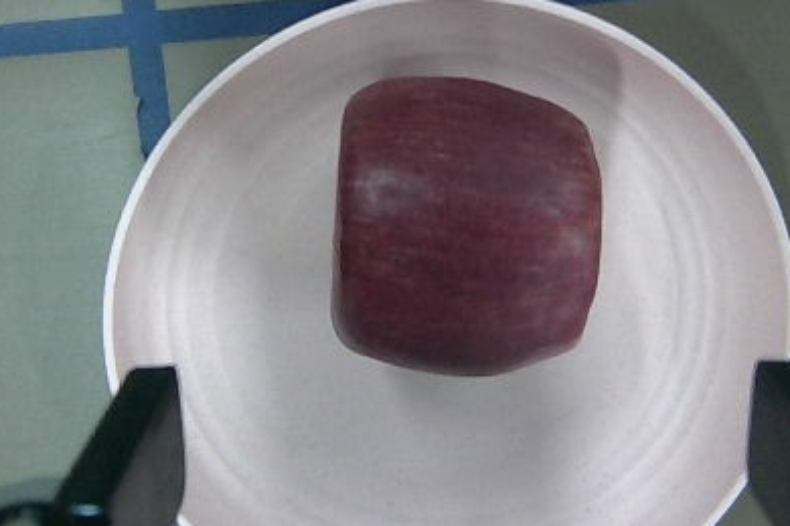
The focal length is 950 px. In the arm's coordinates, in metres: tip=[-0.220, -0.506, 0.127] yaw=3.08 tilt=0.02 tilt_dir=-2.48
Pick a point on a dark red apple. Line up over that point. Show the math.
Dark red apple: pixel (470, 201)
Going straight down, the gripper lands at: (448, 284)
Gap right in the image ≈ 0.005 m
Gap up in the image ≈ 0.018 m
Image right, in the arm's axes = (cos(yaw), sin(yaw)) = (cos(3.08), sin(3.08)) = (-0.998, 0.062)
Image up, in the arm's axes = (-sin(yaw), cos(yaw)) = (-0.062, -0.998)
Move = gap right × image right + gap up × image up = 0.005 × (-0.998, 0.062) + 0.018 × (-0.062, -0.998) = (-0.006, -0.018) m
Target = tip + move = (-0.220, -0.506) + (-0.006, -0.018) = (-0.226, -0.524) m
Length of the move = √((-0.006)² + (-0.018)²) = 0.019 m
Lined up before moving (within 0.02 m)? 0.019 < 0.02, so yes
